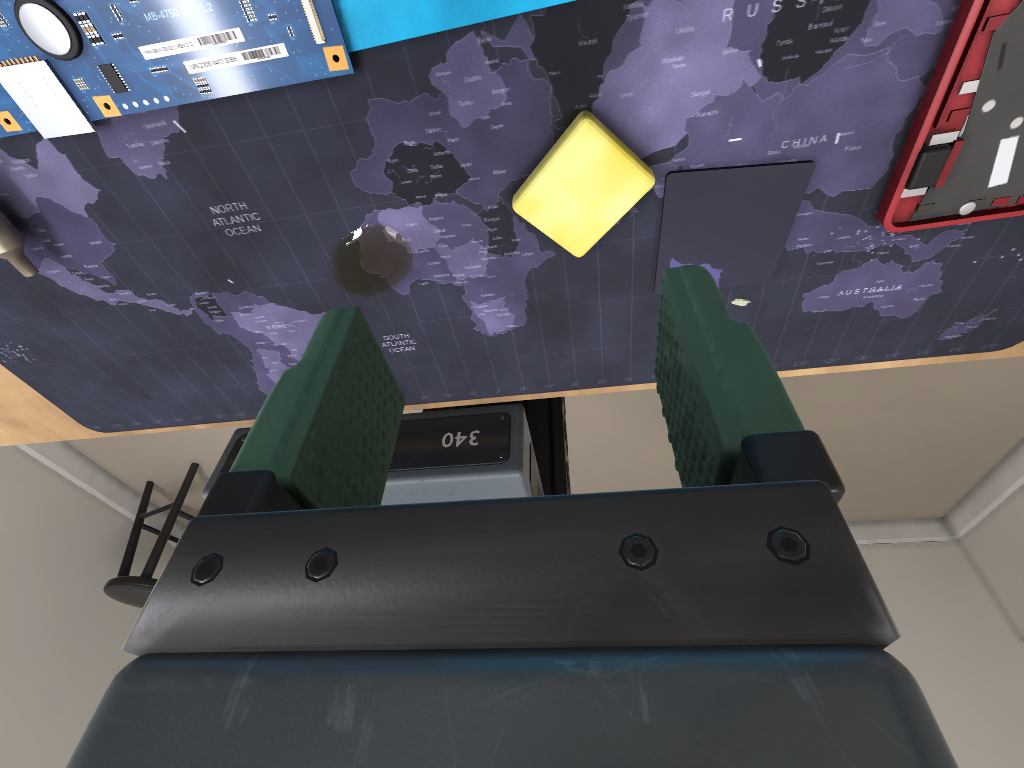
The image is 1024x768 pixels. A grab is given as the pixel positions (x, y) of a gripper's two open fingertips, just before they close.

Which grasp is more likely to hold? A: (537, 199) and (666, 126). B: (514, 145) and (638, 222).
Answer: B

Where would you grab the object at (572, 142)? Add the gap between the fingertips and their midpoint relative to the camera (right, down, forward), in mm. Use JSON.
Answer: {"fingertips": [[528, 141], [626, 224]], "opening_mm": 76, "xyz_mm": [39, -112, 268]}

